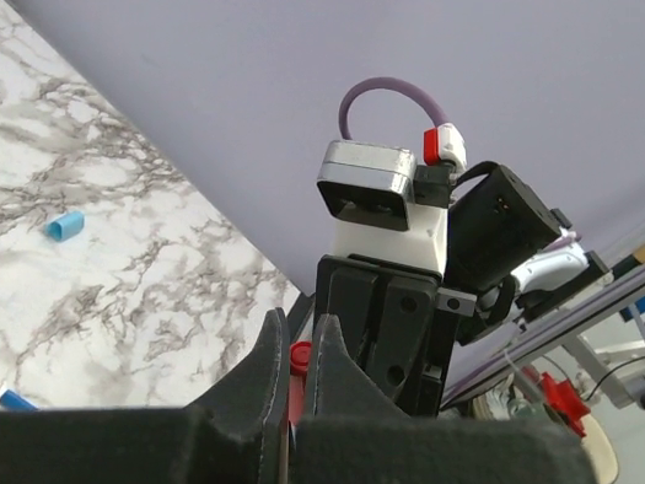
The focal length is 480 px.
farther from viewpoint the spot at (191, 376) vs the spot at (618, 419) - The spot at (618, 419).
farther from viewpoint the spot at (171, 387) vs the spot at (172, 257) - The spot at (172, 257).
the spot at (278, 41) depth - 74.9 cm.
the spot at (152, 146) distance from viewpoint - 79.4 cm.
